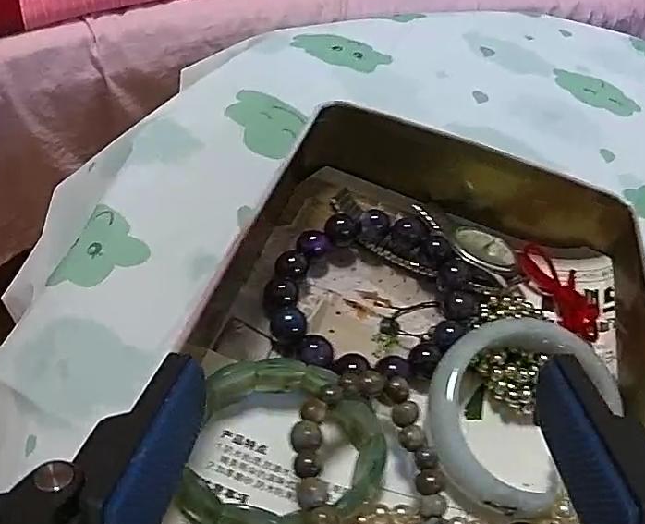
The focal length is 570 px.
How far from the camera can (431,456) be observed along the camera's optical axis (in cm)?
17.3

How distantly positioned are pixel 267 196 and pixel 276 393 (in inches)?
2.57

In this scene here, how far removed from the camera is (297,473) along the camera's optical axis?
0.17 meters

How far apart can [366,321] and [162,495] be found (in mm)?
133

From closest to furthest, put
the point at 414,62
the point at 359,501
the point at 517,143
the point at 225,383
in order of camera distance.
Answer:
1. the point at 359,501
2. the point at 225,383
3. the point at 517,143
4. the point at 414,62

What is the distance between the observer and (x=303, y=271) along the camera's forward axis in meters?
0.21

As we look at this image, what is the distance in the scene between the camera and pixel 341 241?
8.99 inches

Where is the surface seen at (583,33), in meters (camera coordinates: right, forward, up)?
(0.222, 0.421, 0.193)

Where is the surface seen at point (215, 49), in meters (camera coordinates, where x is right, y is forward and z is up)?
(-0.143, 0.700, 0.275)

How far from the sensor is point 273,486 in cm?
16.4

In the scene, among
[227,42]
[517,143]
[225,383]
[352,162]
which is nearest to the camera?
[225,383]

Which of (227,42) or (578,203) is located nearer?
(578,203)

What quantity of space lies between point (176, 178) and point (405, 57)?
185 mm

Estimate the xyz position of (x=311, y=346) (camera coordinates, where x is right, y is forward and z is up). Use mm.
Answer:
(-4, 190, -28)

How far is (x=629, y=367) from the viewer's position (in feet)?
0.61

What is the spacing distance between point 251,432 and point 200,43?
0.62 metres

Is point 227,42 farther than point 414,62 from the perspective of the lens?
Yes

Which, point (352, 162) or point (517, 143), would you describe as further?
point (517, 143)

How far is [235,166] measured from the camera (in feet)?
0.85

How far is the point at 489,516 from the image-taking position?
0.544ft

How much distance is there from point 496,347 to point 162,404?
13.0cm

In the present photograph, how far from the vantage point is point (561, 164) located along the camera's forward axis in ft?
1.02

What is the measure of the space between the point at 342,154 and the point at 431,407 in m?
0.13
